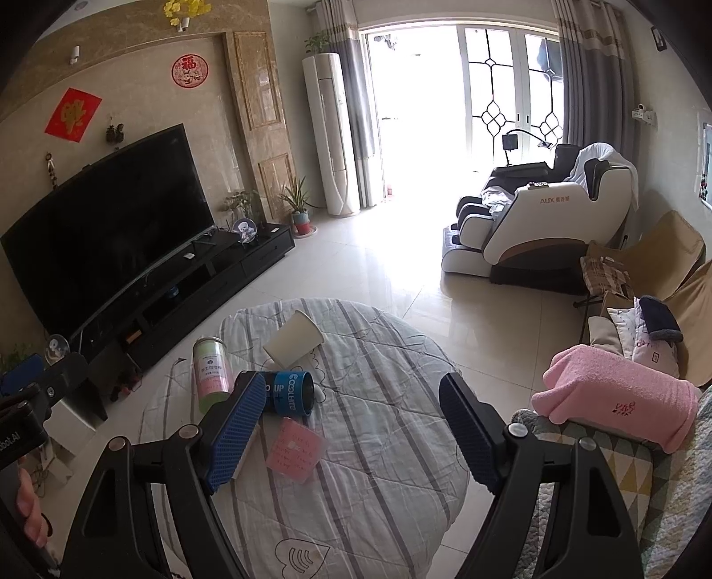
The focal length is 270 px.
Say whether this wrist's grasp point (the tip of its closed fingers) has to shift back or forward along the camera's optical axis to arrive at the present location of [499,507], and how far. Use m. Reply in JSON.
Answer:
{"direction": "back", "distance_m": 0.085}

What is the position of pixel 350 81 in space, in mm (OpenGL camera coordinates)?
(-2, 2146, -1989)

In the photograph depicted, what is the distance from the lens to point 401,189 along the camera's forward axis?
3.090 m

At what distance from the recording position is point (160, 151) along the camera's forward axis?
3.988ft

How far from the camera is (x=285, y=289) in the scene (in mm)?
1849

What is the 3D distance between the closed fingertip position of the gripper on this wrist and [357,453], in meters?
0.251

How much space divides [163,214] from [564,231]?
246.9 cm

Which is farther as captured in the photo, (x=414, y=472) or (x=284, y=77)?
(x=284, y=77)

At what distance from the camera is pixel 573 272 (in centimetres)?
133.8

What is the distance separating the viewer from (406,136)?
2.664 meters

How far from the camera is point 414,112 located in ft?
7.890

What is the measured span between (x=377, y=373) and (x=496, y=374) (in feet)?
3.285

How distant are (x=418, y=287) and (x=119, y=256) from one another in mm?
1938

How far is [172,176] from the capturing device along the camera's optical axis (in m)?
1.361

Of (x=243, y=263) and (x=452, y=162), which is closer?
(x=243, y=263)

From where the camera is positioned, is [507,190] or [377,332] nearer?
[377,332]

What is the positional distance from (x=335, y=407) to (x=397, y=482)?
145 millimetres

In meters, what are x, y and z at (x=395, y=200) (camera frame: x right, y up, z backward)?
(0.505, 1.202, -2.952)

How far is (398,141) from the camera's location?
275.9cm

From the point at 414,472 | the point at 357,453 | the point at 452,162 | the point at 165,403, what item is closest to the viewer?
the point at 414,472

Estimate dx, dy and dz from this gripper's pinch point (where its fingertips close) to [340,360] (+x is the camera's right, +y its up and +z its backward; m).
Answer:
(-0.018, -0.054, -0.320)

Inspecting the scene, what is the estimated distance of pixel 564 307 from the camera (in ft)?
4.558

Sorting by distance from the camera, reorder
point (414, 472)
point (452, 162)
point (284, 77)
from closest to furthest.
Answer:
point (414, 472), point (284, 77), point (452, 162)

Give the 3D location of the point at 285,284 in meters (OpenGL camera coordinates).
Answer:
(-0.464, 0.146, -1.902)

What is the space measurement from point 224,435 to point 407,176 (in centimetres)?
339.2

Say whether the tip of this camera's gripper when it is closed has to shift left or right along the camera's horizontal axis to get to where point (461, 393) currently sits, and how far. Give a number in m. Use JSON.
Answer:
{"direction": "right", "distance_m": 0.040}

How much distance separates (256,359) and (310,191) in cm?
261.7
